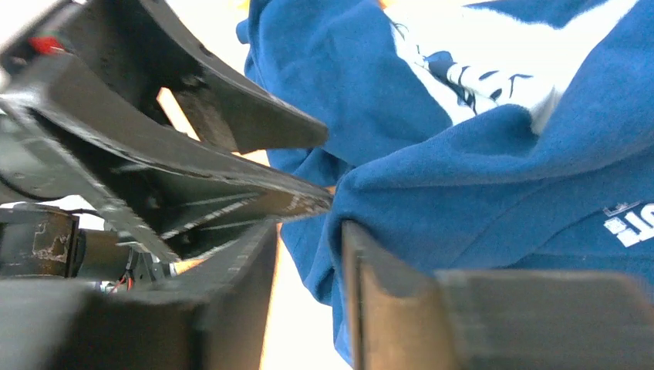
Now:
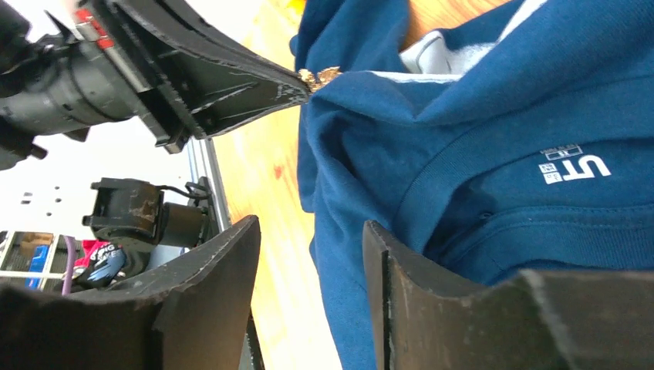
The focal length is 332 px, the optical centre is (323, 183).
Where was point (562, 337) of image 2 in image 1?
on the gripper
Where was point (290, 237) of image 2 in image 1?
hidden
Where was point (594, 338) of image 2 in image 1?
on the gripper
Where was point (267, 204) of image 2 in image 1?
hidden
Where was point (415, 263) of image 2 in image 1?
on the gripper
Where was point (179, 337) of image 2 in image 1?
on the gripper
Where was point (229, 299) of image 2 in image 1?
on the gripper
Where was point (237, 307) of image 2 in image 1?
on the gripper
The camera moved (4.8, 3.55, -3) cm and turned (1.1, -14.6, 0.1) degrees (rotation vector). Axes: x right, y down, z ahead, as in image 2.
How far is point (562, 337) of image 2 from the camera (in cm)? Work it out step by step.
In image 1: it moves with the camera, so can't triangulate
Estimated depth ≈ 3.0 cm
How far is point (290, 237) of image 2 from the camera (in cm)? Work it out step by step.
In image 1: hidden, so can't triangulate
Estimated depth ≈ 33.9 cm
